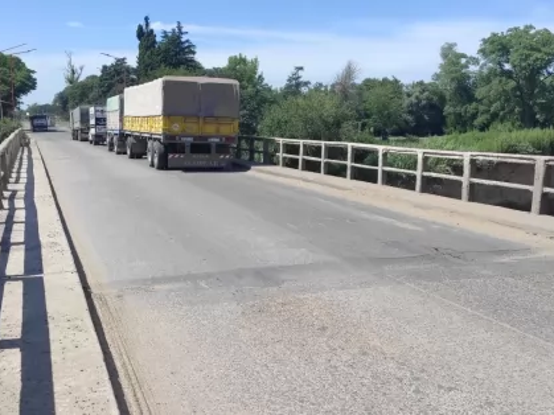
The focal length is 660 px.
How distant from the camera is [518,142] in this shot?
36.1m

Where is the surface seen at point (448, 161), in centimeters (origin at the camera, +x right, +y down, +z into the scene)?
(644, -171, 2478)

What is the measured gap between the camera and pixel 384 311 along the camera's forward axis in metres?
5.88

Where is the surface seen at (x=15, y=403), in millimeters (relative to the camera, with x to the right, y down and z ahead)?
(-1498, 1124, 3824)

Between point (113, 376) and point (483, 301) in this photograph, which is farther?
point (483, 301)

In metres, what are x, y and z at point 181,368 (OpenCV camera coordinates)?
(-0.67, 1.13, 4.69)

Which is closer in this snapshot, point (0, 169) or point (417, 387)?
point (417, 387)

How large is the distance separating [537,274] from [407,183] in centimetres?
1614

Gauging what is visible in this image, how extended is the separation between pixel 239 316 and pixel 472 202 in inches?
328

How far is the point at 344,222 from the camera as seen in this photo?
434 inches

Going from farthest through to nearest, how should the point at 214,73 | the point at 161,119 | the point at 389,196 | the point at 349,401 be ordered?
1. the point at 214,73
2. the point at 161,119
3. the point at 389,196
4. the point at 349,401

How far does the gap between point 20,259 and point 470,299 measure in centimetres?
490

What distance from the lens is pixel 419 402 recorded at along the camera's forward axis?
405 cm

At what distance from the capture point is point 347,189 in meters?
16.0

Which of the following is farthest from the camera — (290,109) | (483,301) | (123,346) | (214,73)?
(214,73)

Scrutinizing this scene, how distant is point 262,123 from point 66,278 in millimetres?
25061

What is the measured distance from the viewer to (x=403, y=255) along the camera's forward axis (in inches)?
326

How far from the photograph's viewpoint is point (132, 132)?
29051 mm

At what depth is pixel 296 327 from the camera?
5.51m

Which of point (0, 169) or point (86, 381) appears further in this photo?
point (0, 169)

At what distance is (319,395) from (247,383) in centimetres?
50

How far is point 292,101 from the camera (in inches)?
1153

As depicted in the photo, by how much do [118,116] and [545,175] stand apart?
2611 centimetres
